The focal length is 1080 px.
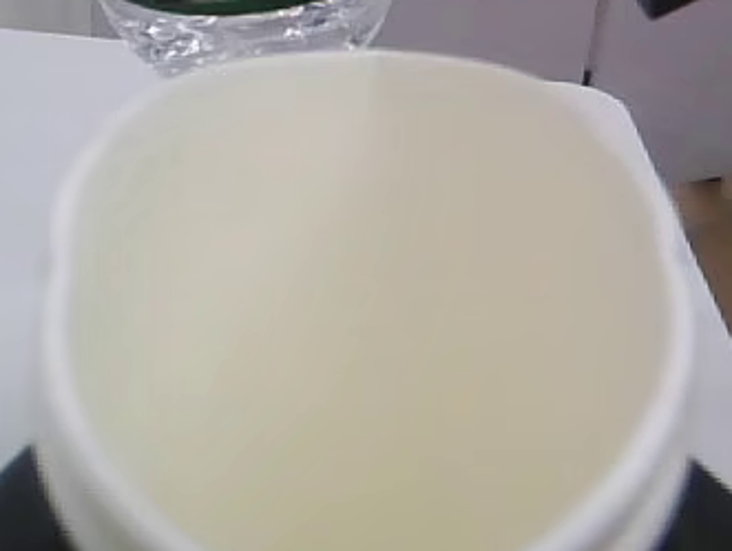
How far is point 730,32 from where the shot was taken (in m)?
1.868

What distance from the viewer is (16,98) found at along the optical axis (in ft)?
1.516

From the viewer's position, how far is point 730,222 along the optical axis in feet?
6.572

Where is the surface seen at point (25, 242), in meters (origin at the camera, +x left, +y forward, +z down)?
(0.116, 0.368, -0.011)

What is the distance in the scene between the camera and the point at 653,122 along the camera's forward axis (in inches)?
76.73

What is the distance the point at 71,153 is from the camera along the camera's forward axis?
0.424 meters

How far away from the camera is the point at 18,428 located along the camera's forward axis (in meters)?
0.291

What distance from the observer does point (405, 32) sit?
172.1cm

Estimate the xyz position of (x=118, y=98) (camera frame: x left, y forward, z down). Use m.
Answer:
(0.109, 0.470, -0.078)

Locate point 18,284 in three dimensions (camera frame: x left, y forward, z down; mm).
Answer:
(111, 347, 3)

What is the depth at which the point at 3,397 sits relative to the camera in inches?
11.85

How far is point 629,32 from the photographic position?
71.63 inches
